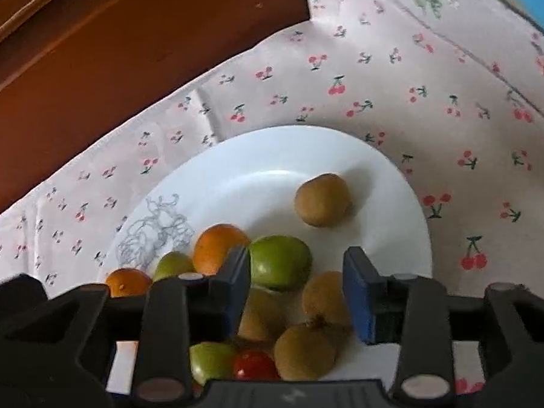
[request] Which of the round orange fruit @ column 215, row 242 or the brown fruit @ column 323, row 201 could be slid left, as the camera sees it, without getting any closer to the other?
[reply] the round orange fruit
[request] Explaining to a person looking back at the camera: is the brown fruit @ column 323, row 201 on their left or right relative to the round orange fruit @ column 215, row 242?
[reply] left
